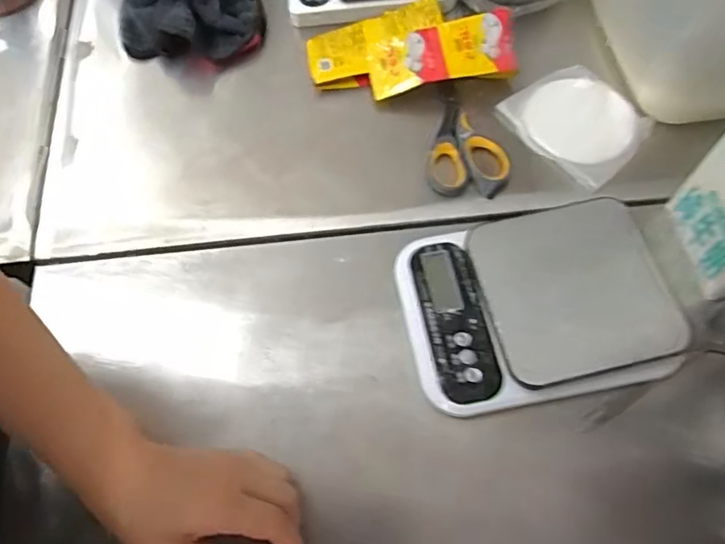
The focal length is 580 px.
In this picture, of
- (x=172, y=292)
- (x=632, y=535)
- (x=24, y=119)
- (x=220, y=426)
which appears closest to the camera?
(x=632, y=535)

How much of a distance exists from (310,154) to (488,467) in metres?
0.314

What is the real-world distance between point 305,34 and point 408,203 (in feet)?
0.777

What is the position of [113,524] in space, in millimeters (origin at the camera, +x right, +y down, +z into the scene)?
(-148, 150, 346)

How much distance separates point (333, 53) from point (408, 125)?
0.369 feet

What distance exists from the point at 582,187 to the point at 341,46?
0.887 feet

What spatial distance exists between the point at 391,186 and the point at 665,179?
9.48 inches

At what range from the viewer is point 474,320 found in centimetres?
44.9

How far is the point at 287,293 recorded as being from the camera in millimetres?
490

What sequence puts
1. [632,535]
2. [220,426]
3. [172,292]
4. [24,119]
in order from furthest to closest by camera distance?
[24,119] > [172,292] > [220,426] > [632,535]

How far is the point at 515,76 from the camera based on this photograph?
1.830ft

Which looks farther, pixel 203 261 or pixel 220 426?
pixel 203 261

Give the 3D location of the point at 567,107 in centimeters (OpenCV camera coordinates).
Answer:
(19.2, -15.4, 54.4)

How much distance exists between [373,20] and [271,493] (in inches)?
17.82

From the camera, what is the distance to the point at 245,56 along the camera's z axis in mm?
600

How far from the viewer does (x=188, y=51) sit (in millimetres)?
601

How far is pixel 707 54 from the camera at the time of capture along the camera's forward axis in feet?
1.490

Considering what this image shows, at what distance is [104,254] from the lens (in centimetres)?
50.9

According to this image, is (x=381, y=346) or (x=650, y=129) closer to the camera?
(x=381, y=346)

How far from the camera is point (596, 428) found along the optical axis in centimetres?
43.3

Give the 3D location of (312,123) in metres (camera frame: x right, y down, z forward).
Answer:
(-0.048, -0.144, 0.564)

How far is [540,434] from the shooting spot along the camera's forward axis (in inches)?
17.11

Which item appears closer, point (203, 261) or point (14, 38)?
point (203, 261)
